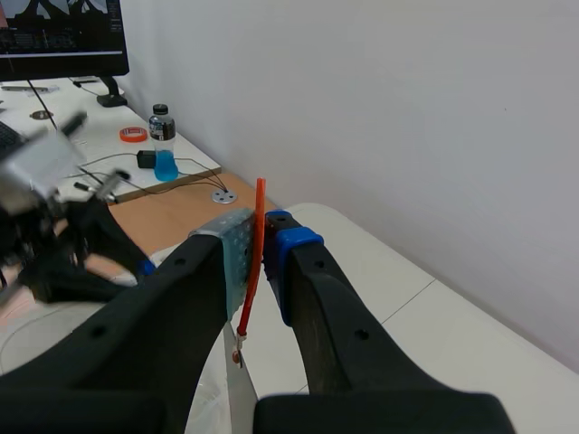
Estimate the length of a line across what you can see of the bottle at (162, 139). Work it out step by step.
Real span ≈ 22.7 cm
Endpoints: (161, 104), (165, 180)
Span in pixels = √((165 − 161)² + (180 − 104)²) = 76 px
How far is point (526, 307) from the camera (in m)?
0.604
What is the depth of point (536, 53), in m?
0.478
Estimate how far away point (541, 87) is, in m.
0.487
